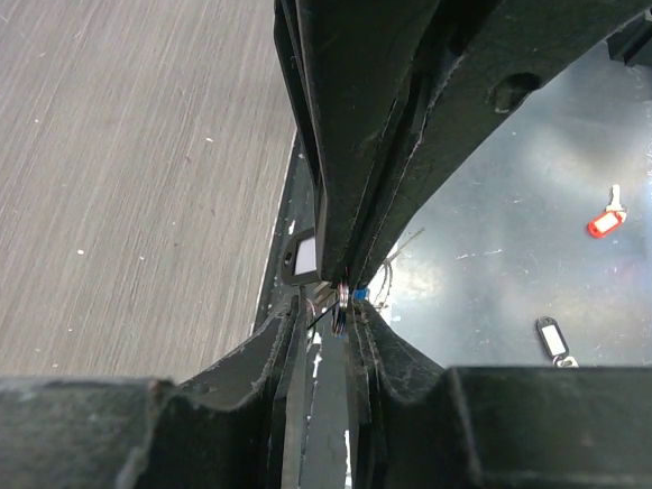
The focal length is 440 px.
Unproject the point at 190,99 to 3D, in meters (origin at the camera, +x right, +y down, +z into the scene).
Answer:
(-0.163, -0.175, 0.536)

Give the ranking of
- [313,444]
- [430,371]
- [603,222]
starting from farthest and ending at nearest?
[603,222], [313,444], [430,371]

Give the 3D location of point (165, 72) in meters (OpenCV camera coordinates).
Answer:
(-0.197, -0.211, 0.546)

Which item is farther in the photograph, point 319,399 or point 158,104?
point 158,104

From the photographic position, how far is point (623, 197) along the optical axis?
1.798 ft

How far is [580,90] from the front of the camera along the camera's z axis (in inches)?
23.82

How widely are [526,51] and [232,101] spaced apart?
0.517 metres

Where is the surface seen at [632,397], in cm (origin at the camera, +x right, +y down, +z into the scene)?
(2.4, 1.2, 3.3)

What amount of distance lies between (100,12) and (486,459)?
0.690 m

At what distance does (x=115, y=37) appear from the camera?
0.557m

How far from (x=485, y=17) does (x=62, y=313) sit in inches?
18.72

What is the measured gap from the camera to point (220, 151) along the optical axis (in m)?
0.514

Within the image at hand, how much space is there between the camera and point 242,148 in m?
0.519

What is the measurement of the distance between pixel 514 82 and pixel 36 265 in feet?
1.628

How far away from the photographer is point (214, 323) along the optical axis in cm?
44.4

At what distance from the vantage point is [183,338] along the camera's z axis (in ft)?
1.430

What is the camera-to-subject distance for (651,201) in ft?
1.808

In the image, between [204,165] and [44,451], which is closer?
[44,451]

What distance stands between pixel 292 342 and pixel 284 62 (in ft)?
0.254

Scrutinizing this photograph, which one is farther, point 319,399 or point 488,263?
point 488,263

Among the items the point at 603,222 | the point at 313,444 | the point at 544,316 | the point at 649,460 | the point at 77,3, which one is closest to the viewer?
the point at 649,460

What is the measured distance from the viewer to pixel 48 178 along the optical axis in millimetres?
481

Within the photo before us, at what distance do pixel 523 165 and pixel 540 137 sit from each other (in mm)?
54
